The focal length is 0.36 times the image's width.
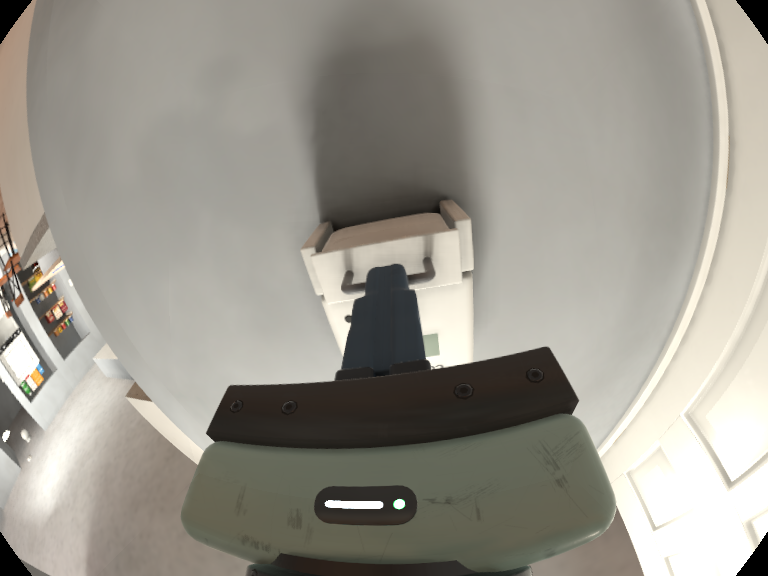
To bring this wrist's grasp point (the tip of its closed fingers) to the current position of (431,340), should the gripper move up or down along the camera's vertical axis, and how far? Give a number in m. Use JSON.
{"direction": "down", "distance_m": 0.044}

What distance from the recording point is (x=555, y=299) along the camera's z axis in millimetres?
273

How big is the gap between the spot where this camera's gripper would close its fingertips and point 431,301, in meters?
0.06

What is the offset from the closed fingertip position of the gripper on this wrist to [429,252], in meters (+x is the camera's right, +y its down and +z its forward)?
(0.025, -0.021, 0.012)

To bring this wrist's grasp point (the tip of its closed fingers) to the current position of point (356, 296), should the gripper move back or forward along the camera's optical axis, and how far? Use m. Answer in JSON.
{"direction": "forward", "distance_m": 0.029}

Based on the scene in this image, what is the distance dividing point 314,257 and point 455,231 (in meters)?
0.09

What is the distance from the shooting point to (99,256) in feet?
0.82

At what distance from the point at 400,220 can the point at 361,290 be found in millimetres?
77

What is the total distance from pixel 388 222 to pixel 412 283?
0.239 ft

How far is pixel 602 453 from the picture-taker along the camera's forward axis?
1.760 ft

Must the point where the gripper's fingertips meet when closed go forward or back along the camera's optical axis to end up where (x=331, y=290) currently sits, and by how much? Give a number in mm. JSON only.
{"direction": "forward", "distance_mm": 27}

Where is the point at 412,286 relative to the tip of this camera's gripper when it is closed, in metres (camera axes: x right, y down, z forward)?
(0.015, -0.001, 0.025)

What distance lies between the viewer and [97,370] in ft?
7.86

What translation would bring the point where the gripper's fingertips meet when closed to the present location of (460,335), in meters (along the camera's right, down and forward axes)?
(0.061, 0.040, 0.069)

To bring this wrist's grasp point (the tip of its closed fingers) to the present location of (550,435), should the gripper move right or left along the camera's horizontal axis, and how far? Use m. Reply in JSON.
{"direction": "right", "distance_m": 0.029}

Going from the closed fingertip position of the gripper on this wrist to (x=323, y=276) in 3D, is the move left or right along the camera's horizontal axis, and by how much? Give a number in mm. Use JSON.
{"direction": "left", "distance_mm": 43}

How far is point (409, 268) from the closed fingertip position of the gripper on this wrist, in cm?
2.5

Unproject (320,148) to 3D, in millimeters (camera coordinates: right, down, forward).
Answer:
(-53, -116, 203)

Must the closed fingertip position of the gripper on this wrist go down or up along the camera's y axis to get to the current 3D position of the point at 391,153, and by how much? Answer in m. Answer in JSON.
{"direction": "up", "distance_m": 0.109}

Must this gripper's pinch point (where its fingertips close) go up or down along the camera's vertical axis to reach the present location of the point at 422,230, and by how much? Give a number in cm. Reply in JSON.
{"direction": "up", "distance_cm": 3.7}
